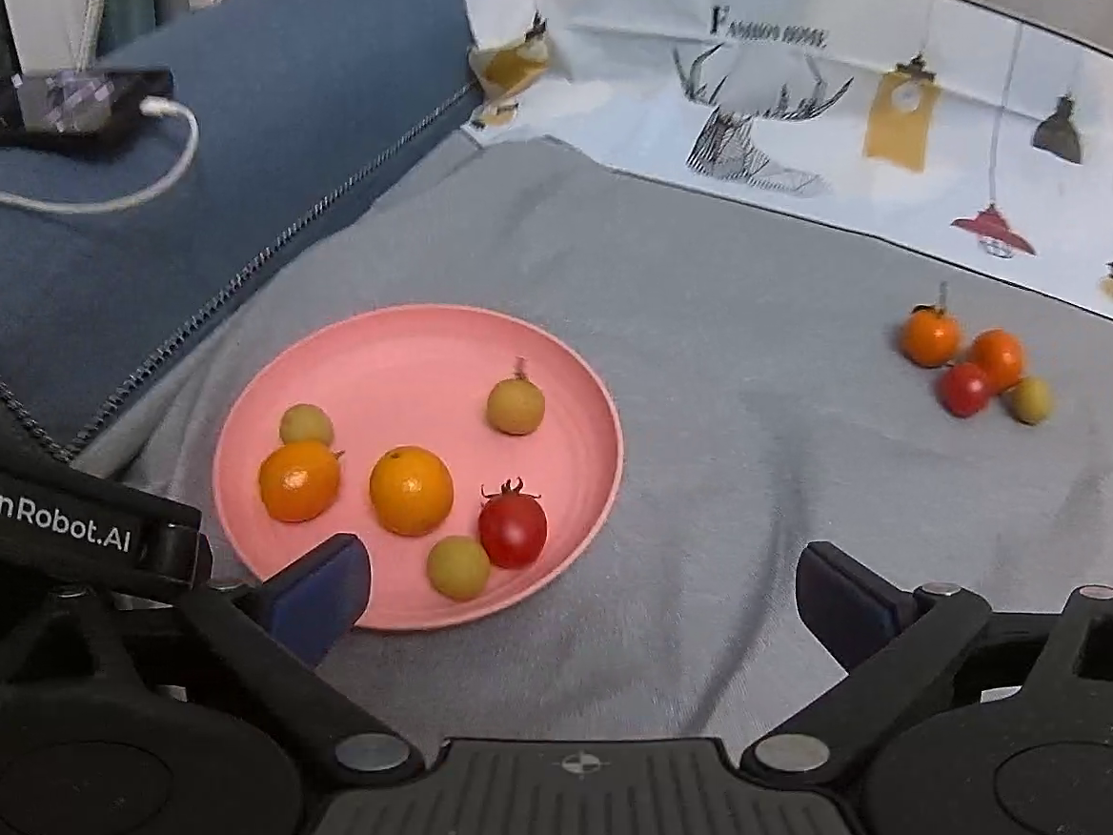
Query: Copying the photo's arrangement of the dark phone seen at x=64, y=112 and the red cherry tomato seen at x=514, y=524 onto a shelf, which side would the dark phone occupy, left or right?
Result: Left.
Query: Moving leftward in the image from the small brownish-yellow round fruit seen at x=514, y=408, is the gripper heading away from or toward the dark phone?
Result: Toward.
